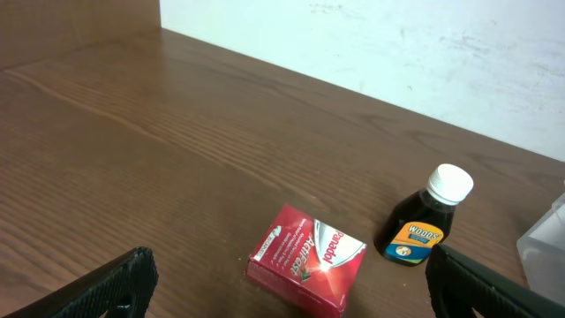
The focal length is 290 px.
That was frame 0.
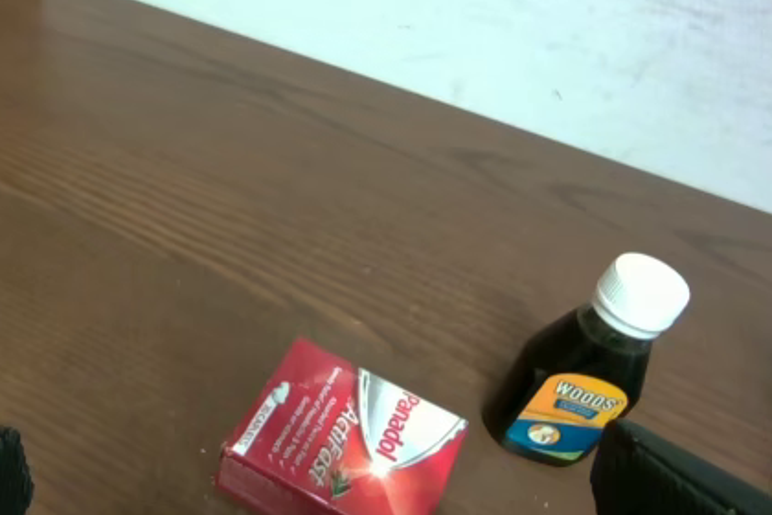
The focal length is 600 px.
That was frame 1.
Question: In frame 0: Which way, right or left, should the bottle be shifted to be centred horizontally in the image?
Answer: Left.

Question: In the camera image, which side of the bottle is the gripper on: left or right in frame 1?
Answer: Left.

